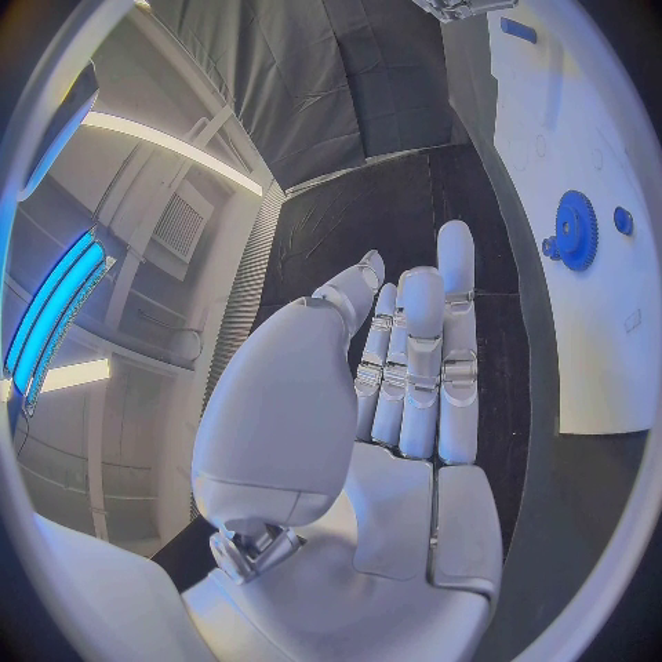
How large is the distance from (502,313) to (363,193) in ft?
2.829

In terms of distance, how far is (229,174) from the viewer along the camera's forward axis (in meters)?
1.256

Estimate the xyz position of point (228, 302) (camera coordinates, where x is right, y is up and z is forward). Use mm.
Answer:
(-794, 178, 1267)

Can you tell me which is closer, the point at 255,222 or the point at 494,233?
the point at 494,233

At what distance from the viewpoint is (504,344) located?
515 mm

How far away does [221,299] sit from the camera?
131.8 cm

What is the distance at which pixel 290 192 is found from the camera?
1324mm

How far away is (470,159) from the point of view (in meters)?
0.712

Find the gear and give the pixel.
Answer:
[573, 232]

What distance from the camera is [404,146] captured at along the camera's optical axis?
0.915 meters

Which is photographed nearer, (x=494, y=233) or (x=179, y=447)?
(x=494, y=233)

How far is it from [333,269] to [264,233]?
2.495 ft

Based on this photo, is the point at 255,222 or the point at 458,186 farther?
the point at 255,222

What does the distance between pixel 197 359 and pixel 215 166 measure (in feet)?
4.168

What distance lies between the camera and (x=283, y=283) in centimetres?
103.6

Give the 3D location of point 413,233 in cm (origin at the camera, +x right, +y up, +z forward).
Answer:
(35.6, 35.8, 76.5)

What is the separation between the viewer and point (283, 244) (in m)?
1.148

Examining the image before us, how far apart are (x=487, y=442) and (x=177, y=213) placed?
7.917 feet
